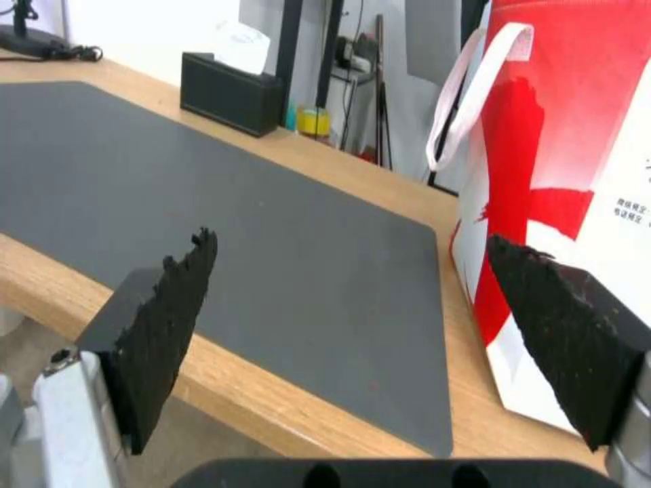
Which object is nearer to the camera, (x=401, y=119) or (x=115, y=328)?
(x=115, y=328)

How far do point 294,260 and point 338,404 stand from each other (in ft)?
0.552

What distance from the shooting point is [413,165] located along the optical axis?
3003 mm

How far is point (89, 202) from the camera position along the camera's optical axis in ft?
1.303

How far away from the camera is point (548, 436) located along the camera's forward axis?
301 mm

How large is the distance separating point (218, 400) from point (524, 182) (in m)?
0.296

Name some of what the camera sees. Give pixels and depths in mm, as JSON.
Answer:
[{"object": "bag", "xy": [577, 170], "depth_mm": 257}]

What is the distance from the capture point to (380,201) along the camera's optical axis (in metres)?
0.634

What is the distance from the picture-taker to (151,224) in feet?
1.295

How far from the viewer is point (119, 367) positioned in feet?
0.227

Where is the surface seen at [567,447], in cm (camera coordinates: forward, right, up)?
(29.6, 22.2, -13.8)

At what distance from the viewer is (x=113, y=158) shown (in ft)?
1.621

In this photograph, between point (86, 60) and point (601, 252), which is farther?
point (86, 60)

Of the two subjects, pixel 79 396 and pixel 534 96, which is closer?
pixel 79 396

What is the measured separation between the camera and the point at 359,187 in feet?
2.179

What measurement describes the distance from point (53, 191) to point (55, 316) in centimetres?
17.3

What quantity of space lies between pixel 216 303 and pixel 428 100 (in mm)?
2844

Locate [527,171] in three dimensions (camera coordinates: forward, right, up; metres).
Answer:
(0.286, 0.178, 0.050)
